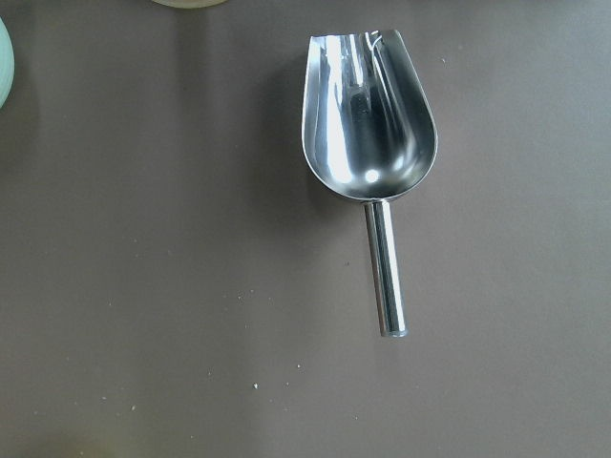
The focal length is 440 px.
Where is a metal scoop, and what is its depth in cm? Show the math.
Pixel: (368, 129)
Edge pixels: (359, 33), (389, 335)
Apparent span = √((389 - 359)² + (335 - 33)²) = 303 px
True span ≈ 23.3 cm
Distance = focal length × true span / apparent span = 440 × 23.3 / 303 = 33.8 cm
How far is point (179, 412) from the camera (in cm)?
34.7
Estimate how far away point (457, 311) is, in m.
0.352
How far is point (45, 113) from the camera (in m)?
0.355
